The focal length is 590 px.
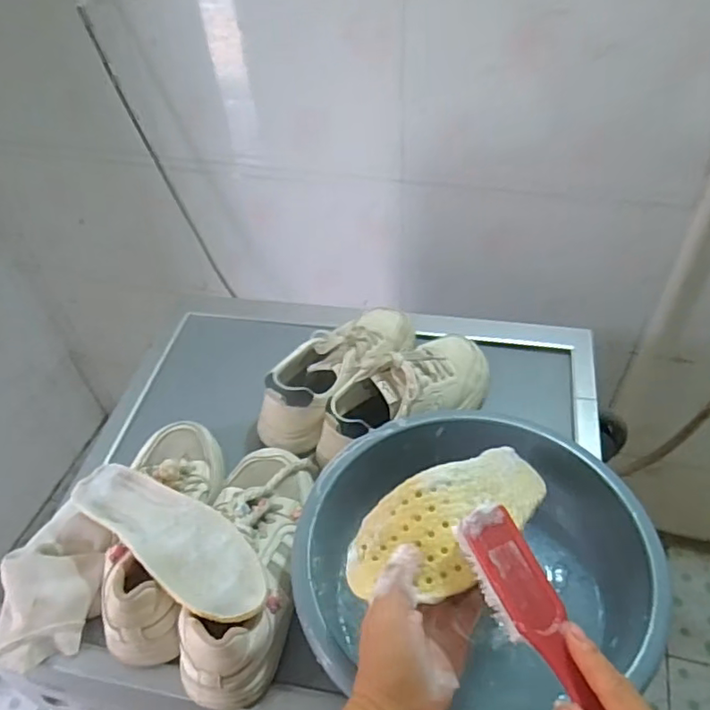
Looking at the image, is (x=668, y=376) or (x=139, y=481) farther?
(x=668, y=376)

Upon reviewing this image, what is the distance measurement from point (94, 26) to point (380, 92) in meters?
0.458

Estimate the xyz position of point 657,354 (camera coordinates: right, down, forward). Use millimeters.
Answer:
(563, 5, 1112)

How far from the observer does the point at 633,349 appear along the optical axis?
111.8 centimetres

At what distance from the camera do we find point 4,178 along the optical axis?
137.9cm

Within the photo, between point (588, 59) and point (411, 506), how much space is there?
0.733 m

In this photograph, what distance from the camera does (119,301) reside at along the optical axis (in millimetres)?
1492

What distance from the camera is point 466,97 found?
0.942 meters

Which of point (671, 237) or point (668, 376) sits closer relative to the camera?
point (671, 237)

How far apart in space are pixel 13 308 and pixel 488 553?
1456 millimetres

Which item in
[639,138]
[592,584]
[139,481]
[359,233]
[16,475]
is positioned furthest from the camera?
[16,475]

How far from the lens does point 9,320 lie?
57.59 inches

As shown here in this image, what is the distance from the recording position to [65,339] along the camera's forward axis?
1.595m

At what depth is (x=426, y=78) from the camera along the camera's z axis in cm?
94.0

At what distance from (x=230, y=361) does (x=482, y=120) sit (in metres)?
0.531

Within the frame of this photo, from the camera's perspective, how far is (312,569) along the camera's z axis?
0.464m

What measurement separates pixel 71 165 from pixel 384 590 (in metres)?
1.215

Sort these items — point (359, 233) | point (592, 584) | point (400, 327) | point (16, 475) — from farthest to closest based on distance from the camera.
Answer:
point (16, 475), point (359, 233), point (400, 327), point (592, 584)

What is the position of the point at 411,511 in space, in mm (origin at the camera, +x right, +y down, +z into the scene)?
(40, 113, 411)

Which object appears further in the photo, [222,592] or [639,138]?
[639,138]

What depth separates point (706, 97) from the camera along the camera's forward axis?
2.802ft

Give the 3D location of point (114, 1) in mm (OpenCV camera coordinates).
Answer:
(-371, -537, 992)

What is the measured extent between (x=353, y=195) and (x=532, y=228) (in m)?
0.312
